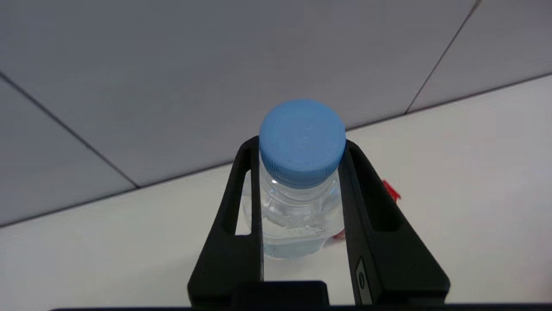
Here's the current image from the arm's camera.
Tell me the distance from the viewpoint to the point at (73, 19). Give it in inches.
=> It's about 6.8 in away.
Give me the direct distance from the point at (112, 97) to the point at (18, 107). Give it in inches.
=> The distance is about 2.6 in.
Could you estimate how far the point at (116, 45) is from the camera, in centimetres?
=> 19.5 cm from the camera.
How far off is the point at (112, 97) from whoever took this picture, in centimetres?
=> Depth: 23.4 cm.
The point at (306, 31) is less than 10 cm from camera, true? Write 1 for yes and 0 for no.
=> 0
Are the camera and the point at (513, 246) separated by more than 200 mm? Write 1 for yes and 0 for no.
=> 1
